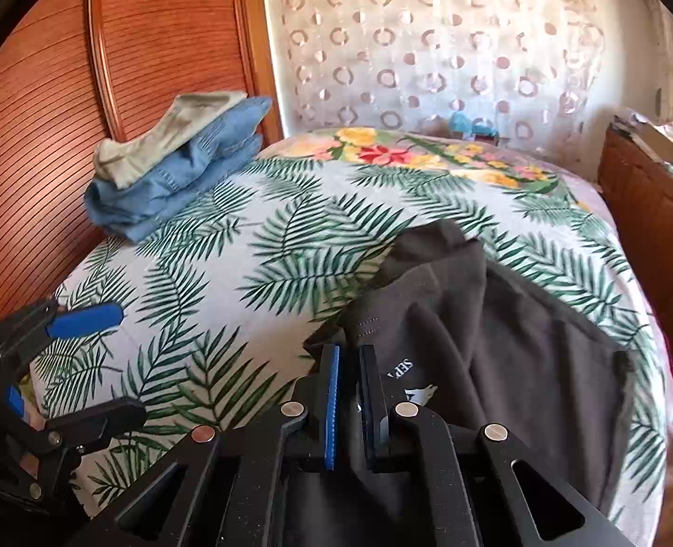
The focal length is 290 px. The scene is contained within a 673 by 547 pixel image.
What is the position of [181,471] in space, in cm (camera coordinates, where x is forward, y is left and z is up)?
(5.4, 3.9, -4.8)

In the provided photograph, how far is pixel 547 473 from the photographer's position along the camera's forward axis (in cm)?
4.4

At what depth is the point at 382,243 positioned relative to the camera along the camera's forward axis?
0.849 feet

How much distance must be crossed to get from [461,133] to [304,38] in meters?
1.238

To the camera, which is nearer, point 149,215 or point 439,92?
point 149,215

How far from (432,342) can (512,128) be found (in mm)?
1862

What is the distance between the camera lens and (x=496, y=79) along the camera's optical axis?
127.9 centimetres

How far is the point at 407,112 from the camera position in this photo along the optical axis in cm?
167.0

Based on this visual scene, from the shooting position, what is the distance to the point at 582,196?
795 mm

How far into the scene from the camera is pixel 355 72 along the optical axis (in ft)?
5.271

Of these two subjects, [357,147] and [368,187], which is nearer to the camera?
[368,187]

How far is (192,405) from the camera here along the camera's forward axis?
0.144 metres

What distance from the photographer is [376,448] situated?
6.7 cm

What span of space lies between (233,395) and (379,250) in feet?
0.542

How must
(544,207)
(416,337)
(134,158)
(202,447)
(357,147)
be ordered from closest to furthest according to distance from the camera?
(202,447)
(416,337)
(134,158)
(544,207)
(357,147)

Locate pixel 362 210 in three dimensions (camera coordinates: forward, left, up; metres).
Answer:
(0.306, -0.027, 0.067)

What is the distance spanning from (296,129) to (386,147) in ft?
4.023

